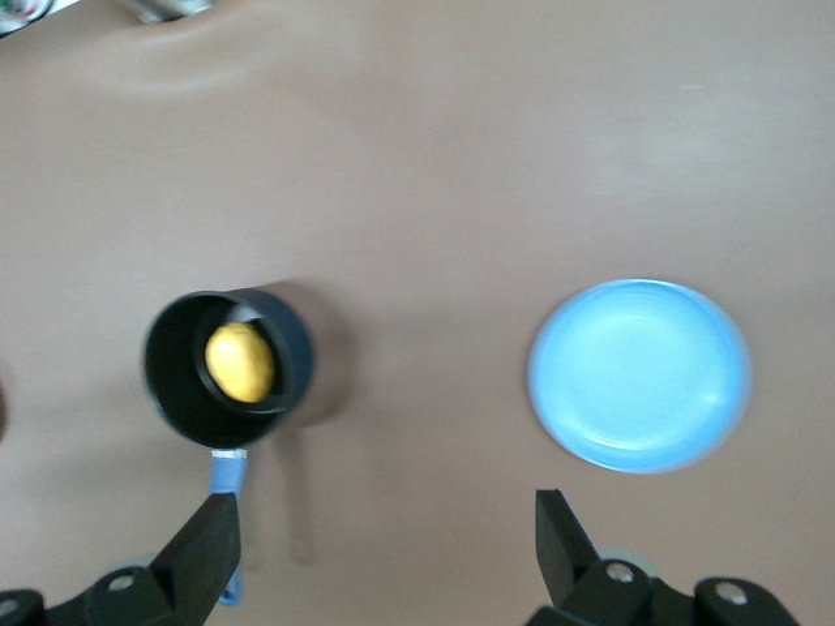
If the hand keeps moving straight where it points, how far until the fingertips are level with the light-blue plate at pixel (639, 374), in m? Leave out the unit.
0.345
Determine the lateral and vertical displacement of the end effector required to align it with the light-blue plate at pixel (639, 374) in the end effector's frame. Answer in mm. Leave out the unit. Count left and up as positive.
(-238, -42)
